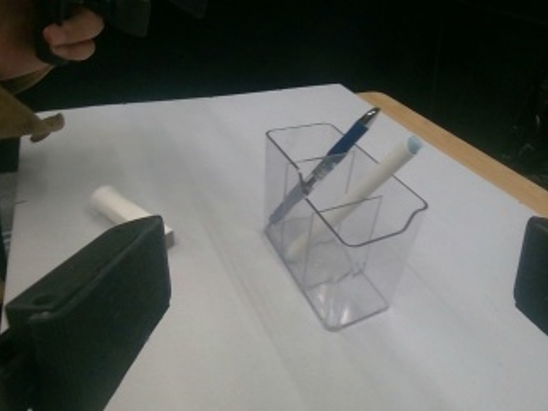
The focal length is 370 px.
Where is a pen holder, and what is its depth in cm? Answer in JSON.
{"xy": [343, 256], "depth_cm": 22.4}
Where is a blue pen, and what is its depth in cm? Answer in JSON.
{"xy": [336, 154], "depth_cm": 28.8}
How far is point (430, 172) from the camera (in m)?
0.47
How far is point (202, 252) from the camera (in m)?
0.32
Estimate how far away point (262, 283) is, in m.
0.30
